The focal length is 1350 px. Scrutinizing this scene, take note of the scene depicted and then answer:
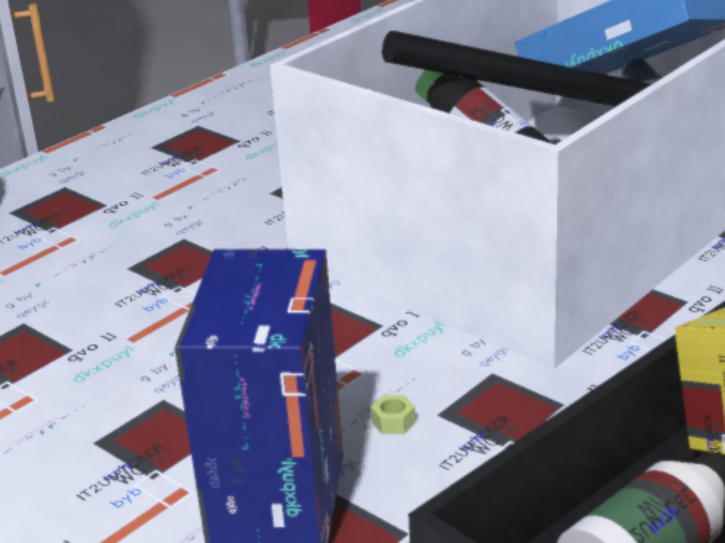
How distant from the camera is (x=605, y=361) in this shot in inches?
37.44

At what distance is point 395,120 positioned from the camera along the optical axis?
3.110ft

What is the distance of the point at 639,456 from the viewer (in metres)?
0.848

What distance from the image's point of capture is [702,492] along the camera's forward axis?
0.747 m

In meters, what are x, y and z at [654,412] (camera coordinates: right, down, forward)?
(0.183, 0.089, 0.841)

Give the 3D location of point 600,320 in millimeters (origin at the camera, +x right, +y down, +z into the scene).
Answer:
(173, 36, 978)

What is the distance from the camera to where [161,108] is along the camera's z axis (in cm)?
138.2

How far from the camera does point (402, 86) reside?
3.717 feet

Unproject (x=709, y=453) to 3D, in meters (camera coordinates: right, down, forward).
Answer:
(0.204, 0.107, 0.789)

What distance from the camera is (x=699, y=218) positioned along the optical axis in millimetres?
1055

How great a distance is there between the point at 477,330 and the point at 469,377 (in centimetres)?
5.1

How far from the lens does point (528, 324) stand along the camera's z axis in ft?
3.101

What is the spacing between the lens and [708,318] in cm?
79.3
